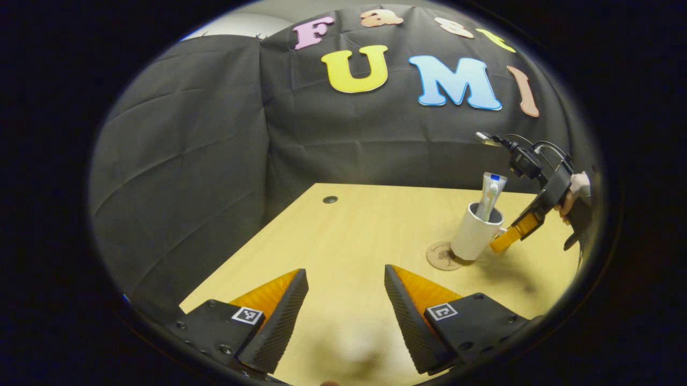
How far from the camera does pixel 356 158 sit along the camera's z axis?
79.2 cm

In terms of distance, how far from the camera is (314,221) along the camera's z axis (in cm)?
51.6

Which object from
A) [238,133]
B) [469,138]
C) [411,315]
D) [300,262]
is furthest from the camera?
[238,133]

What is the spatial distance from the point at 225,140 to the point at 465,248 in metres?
1.058

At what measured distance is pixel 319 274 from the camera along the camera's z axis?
32.5cm

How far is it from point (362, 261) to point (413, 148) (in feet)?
1.927

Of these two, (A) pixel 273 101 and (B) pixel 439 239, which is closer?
(B) pixel 439 239

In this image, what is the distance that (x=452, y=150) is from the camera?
1.998ft

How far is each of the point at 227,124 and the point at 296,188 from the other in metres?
0.586

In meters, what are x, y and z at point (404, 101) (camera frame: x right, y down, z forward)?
(0.267, -0.482, 0.604)

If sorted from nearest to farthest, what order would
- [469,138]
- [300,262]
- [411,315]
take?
[411,315] → [300,262] → [469,138]

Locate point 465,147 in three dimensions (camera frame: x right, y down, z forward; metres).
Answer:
(0.527, -0.250, 0.573)

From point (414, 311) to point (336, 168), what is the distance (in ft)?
2.684

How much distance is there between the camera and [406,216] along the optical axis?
0.481m

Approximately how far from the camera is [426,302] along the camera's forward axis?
7.6 cm

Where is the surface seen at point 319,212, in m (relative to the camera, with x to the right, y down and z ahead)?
(-0.080, 0.054, 0.563)

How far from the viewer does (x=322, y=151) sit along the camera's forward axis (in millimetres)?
838

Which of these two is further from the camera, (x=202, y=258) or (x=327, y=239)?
(x=202, y=258)

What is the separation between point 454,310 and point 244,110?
1110 mm

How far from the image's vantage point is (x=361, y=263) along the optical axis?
34.4cm

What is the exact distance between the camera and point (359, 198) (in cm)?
62.2

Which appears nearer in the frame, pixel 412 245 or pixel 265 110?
pixel 412 245

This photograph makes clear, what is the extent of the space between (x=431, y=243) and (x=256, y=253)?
1.505 feet
